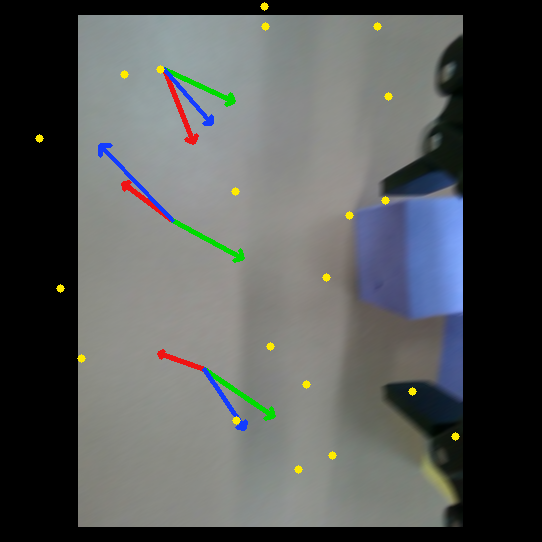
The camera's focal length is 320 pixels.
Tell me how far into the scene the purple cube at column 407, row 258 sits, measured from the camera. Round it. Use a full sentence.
The distance from the camera to the purple cube at column 407, row 258 is 6 inches.
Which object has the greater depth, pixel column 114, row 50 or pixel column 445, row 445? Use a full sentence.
Of pixel column 114, row 50 and pixel column 445, row 445, the one with the larger depth is pixel column 114, row 50.
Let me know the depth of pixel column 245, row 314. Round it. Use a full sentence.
The range from the camera to pixel column 245, row 314 is 8 inches.
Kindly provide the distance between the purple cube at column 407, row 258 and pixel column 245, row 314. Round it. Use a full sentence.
Measured point to point, the purple cube at column 407, row 258 and pixel column 245, row 314 are 4 inches apart.
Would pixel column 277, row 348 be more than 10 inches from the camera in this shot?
Nope.
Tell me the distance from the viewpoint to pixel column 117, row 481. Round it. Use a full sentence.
Pixel column 117, row 481 appears at a camera distance of 8 inches.
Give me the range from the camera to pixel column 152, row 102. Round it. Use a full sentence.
By my estimate, pixel column 152, row 102 is 7 inches from the camera.
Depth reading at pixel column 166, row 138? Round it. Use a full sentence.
Measured from the camera, pixel column 166, row 138 is 7 inches away.
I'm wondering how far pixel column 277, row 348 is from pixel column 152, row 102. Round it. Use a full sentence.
As the crow flies, pixel column 152, row 102 to pixel column 277, row 348 is 7 inches.
